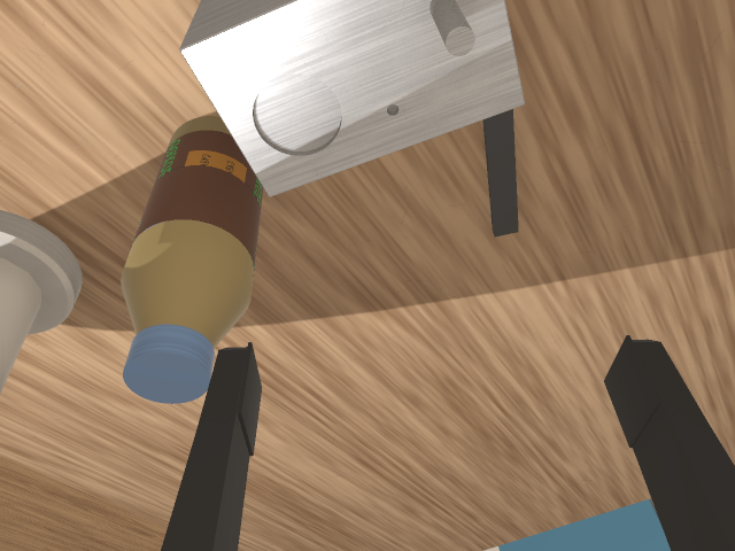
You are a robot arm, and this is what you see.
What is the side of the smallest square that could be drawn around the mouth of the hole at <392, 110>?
0.5 centimetres
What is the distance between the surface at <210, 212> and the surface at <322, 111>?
6.4 centimetres
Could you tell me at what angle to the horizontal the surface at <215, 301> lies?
66 degrees
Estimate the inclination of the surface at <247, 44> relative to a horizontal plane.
0 degrees
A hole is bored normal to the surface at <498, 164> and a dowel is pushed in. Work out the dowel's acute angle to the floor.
90 degrees
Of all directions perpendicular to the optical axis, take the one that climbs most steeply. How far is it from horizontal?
43 degrees
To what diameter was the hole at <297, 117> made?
3.3 centimetres
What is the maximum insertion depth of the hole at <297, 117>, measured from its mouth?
0.3 centimetres
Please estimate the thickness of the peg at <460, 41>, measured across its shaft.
0.9 centimetres
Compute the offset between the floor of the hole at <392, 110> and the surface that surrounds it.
0.3 centimetres
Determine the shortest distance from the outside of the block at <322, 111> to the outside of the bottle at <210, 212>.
2.0 centimetres
